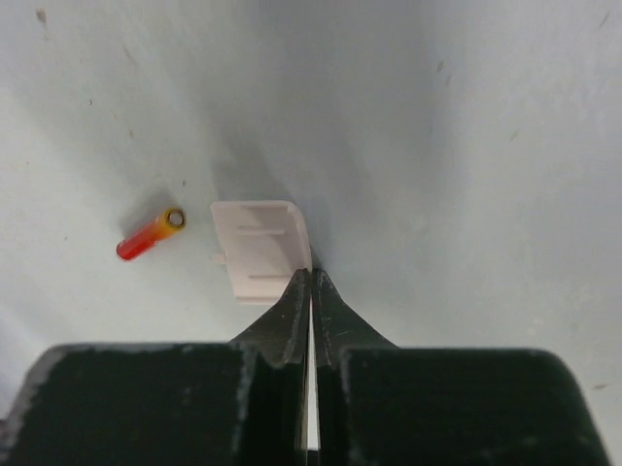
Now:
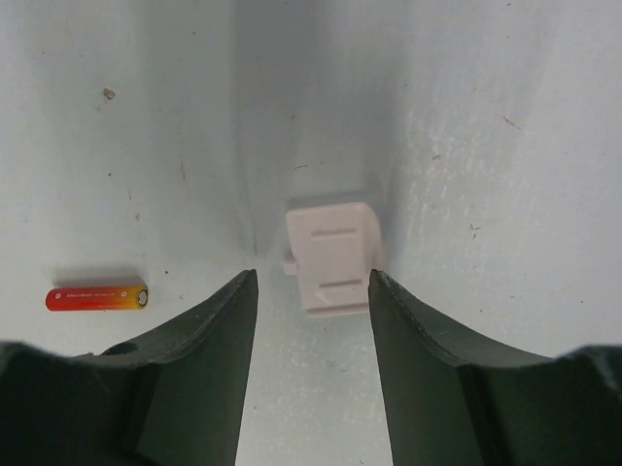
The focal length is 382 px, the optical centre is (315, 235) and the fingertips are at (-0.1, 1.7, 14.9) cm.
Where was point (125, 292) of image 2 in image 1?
[158, 217]
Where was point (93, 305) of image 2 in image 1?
[145, 242]
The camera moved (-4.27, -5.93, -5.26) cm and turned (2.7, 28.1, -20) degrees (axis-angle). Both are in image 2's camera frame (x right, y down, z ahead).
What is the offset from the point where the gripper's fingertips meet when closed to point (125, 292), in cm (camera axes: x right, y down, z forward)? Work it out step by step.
Match in image 1: (158, 217)
Lens distortion: small
With the camera's turn undone = (158, 217) rotated by (-2.7, -28.1, 20) degrees = (-117, 114)
Parallax in x = -117 - 125 = -242 px
Pixels from centre = -117 - 315 = -432 px
Depth = (focal length · move right - pixels from centre · move ahead) / parallax = (382 · (-4.27) - (-432) · (-5.26)) / (-242) = (-1631.14 - 2272.32) / (-242) = -3903.46 / (-242) = 16.1 cm
Right of the camera = (x - centre x) · depth / focal length = (125 - 315) · 16.1 / 382 = -8.0 cm
Down from the camera = (y - centre y) · depth / focal length = (292 - 235) · 16.1 / 382 = 2.4 cm
From the fingertips = (right, down, depth) - fingertips = (-8.0, 2.4, 16.1) - (-0.1, 1.7, 14.9) = (-7.9, 0.7, 1.2) cm
Between the fingers? no
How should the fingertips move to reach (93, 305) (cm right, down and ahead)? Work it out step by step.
Match in image 1: (145, 242)
Lens distortion: small
With the camera's turn undone = (145, 242) rotated by (-2.7, -28.1, 20) degrees = (-159, 138)
Parallax in x = -159 - 93 = -252 px
Pixels from centre = -159 - 315 = -474 px
Depth = (focal length · move right - pixels from centre · move ahead) / parallax = (382 · (-4.27) - (-474) · (-5.26)) / (-252) = (-1631.14 - 2493.24) / (-252) = -4124.38 / (-252) = 16.4 cm
Right of the camera = (x - centre x) · depth / focal length = (93 - 315) · 16.4 / 382 = -9.5 cm
Down from the camera = (y - centre y) · depth / focal length = (305 - 235) · 16.4 / 382 = 3.0 cm
From the fingertips = (right, down, depth) - fingertips = (-9.5, 3.0, 16.4) - (-0.1, 1.7, 14.9) = (-9.4, 1.3, 1.5) cm
Between the fingers? no
